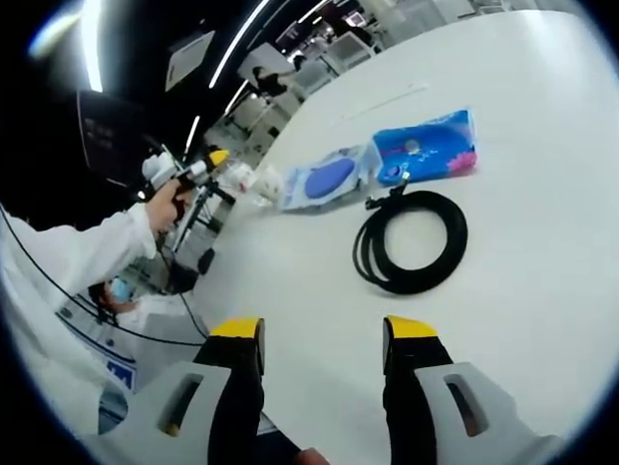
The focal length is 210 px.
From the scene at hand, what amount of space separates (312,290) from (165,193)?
0.341 metres

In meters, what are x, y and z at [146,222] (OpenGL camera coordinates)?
(-0.305, 0.016, -0.306)

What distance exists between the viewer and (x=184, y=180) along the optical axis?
365mm

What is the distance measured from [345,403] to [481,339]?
0.123 m

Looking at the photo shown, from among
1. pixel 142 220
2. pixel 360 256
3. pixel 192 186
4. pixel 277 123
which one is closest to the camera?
pixel 360 256

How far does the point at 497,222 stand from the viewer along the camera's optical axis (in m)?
0.121

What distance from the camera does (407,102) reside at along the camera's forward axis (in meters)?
0.302

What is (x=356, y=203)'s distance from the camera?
27.1 centimetres

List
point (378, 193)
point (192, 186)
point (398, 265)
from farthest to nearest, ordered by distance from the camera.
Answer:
point (192, 186)
point (378, 193)
point (398, 265)

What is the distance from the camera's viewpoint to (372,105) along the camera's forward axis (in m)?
0.396

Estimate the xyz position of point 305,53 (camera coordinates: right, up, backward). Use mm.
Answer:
(-100, 2829, -2455)

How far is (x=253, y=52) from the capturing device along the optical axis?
3316 millimetres

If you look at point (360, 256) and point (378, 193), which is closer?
point (360, 256)

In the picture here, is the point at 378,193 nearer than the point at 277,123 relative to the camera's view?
Yes

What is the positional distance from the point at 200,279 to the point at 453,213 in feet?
2.454

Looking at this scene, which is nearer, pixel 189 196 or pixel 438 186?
pixel 438 186

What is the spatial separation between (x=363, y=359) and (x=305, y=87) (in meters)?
3.233

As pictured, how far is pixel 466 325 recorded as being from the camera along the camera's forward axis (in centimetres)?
10.8

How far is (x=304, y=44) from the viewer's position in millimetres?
2457

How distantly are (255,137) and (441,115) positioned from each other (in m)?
4.687

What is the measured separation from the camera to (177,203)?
384 millimetres

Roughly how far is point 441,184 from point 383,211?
0.070 m

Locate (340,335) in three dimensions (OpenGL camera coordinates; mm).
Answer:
(29, -100, -186)
